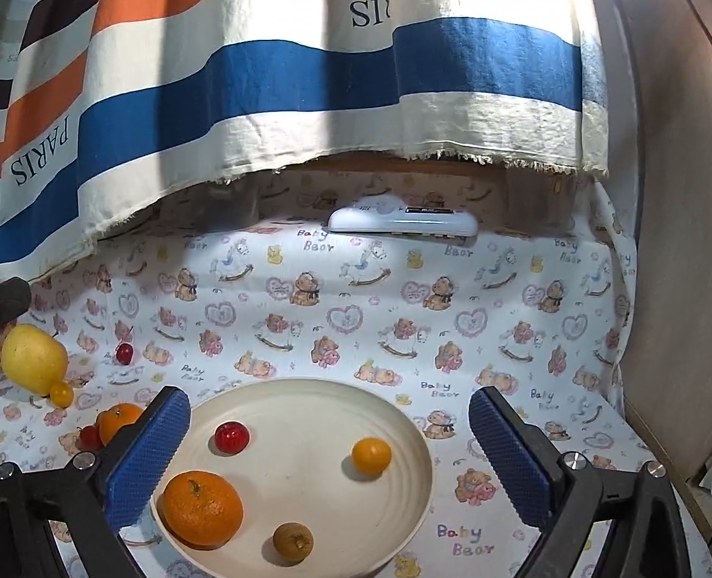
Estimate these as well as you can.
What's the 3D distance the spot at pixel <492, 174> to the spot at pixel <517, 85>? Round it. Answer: 22 centimetres
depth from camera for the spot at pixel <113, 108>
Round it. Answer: 20 centimetres
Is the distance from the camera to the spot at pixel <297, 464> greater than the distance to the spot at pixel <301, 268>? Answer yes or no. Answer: no
